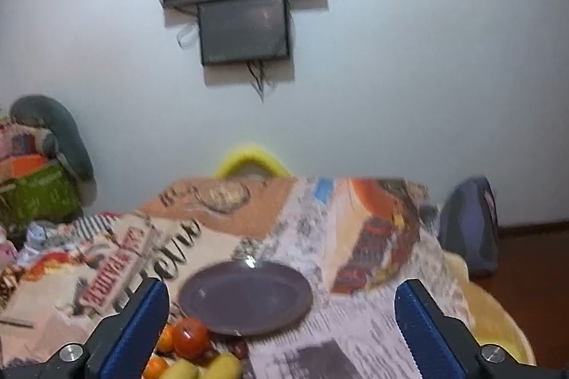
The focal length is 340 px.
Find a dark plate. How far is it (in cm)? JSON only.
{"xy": [242, 298], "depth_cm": 49.0}
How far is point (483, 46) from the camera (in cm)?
131.7
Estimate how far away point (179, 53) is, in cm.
145.5
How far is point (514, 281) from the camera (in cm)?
131.5
